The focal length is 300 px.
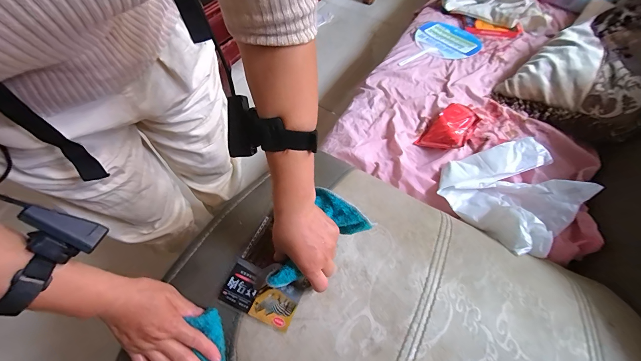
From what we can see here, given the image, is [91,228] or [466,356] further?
[466,356]

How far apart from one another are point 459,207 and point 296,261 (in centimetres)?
47.7

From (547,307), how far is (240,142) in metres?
0.522

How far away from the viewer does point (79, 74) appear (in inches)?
13.42

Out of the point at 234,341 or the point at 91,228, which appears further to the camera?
the point at 234,341

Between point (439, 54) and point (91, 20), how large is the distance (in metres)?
1.062

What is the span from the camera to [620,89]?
2.630ft

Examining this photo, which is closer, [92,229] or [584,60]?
[92,229]

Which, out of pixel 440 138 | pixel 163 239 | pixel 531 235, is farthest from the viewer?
pixel 440 138

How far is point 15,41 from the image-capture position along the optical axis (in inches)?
7.80

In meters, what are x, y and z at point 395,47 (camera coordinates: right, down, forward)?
(0.282, -0.497, 1.112)

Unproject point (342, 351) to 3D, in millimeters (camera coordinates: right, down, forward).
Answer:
(28, 219, 382)

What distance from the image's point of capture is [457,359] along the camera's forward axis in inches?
15.09

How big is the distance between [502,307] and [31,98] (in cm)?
67.9

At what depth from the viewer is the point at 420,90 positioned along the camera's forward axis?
0.942 m

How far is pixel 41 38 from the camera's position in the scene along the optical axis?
0.690 feet

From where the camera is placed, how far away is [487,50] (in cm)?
108.4

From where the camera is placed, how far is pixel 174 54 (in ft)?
1.514

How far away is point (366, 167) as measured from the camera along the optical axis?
30.39 inches

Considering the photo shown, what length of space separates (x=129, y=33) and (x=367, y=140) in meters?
0.591

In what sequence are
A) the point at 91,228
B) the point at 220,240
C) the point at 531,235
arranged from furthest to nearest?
the point at 531,235
the point at 220,240
the point at 91,228

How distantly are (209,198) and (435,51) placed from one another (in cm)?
90.6

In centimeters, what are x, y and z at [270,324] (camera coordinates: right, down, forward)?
(-6.6, 18.9, 39.2)
